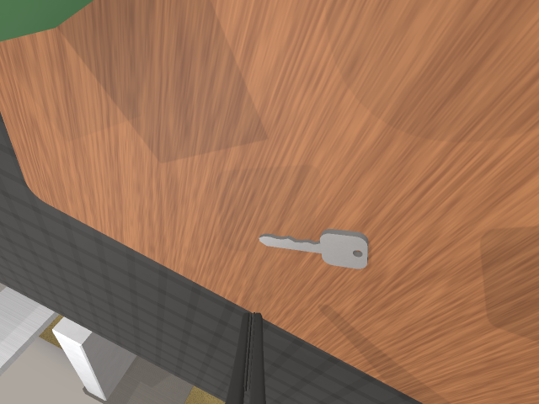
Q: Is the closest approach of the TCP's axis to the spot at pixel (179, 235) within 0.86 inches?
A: No
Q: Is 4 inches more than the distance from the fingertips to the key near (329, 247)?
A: Yes
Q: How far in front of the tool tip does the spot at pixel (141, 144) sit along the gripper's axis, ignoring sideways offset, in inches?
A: 2.1 inches forward.
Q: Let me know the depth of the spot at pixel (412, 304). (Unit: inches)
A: The camera is 5.5 inches from the spot at pixel (412, 304).
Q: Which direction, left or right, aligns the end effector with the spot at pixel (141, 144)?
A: Left, no doubt.
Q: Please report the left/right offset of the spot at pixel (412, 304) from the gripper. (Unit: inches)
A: 2.8 inches to the right, more or less.
